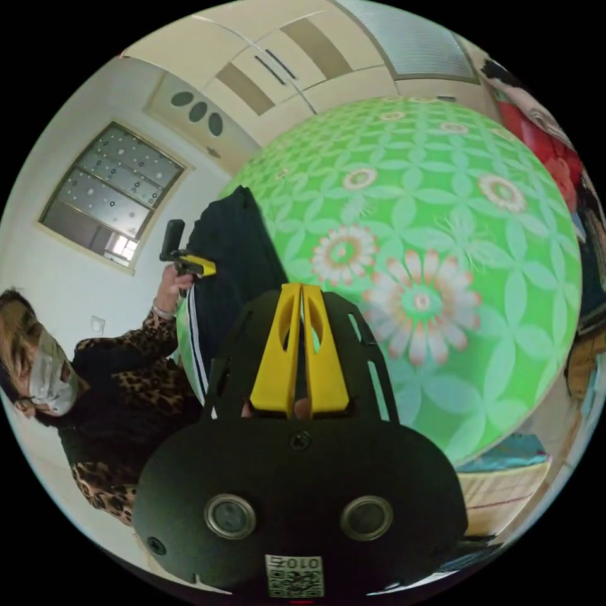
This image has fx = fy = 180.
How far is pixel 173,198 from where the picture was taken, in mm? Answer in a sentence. Pixel 173,198 appears at a camera distance of 1697mm.
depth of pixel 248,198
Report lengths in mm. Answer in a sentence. The distance from the camera to pixel 248,198 comes out to 485mm.
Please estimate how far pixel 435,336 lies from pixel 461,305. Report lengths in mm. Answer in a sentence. Measured point to point, pixel 435,336 and pixel 461,305 are 43mm apart.
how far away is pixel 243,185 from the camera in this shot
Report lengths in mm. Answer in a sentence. Pixel 243,185 has a depth from the camera of 611mm.
